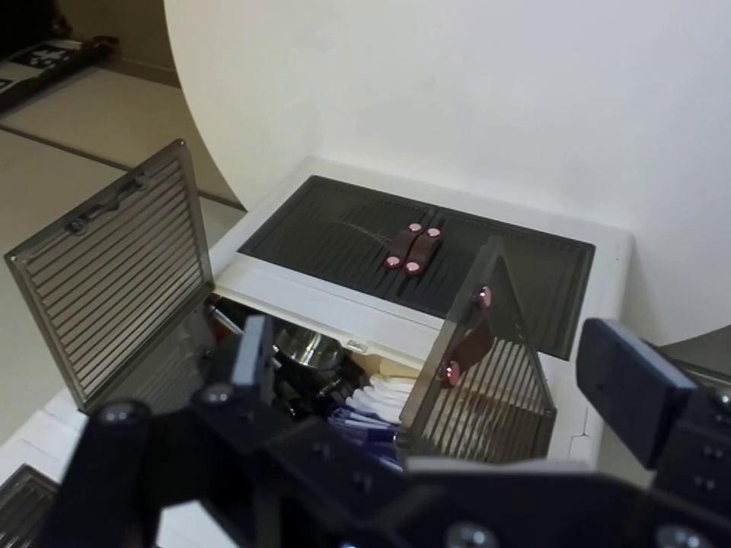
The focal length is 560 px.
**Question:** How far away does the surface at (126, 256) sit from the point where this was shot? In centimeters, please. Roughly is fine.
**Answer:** About 51 centimetres from the camera.

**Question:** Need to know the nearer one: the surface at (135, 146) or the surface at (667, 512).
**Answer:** Closer: the surface at (667, 512)

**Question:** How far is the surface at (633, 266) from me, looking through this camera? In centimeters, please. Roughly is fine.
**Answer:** 76 centimetres, roughly.

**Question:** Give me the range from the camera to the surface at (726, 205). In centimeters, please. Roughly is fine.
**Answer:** 67 centimetres.

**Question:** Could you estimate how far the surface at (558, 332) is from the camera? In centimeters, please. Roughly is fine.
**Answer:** It's about 62 centimetres away.

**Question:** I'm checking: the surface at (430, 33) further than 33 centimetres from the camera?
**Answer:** Yes.

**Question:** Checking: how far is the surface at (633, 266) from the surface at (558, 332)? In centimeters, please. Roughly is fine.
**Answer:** Close to 22 centimetres.

